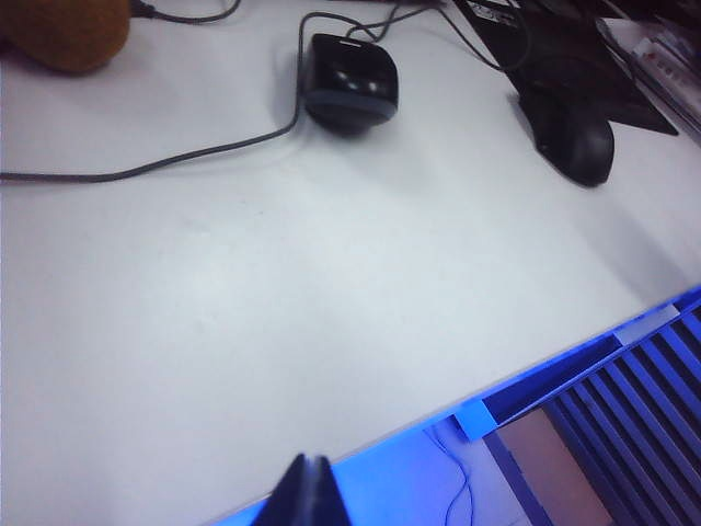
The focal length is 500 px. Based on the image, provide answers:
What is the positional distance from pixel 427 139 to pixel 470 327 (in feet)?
0.503

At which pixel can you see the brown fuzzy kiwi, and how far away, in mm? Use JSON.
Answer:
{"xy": [65, 32], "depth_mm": 223}

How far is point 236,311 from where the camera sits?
207 mm

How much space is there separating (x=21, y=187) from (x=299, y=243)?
117mm

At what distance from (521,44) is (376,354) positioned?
464 mm

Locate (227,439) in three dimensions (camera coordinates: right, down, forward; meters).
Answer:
(-0.047, 0.062, 0.175)

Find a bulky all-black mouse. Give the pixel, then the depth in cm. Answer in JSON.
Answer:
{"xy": [581, 139], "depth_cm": 39.2}

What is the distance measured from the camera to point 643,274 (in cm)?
36.0

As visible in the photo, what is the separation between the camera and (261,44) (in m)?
0.336

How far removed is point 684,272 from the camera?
15.20 inches

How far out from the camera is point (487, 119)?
40.7 cm

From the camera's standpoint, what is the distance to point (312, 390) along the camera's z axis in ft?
0.656

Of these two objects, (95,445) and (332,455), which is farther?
(332,455)

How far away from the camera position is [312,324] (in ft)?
0.717

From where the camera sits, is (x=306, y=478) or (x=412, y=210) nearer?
(x=306, y=478)

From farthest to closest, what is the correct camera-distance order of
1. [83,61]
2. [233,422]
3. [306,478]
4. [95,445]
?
[83,61] → [233,422] → [95,445] → [306,478]

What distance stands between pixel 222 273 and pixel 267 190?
2.39 inches

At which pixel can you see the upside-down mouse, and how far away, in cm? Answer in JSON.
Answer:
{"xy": [348, 78], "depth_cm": 27.1}

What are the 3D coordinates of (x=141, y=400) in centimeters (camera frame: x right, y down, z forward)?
(-7.5, 4.7, 17.2)

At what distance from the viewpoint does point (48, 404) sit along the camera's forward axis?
16.0 centimetres
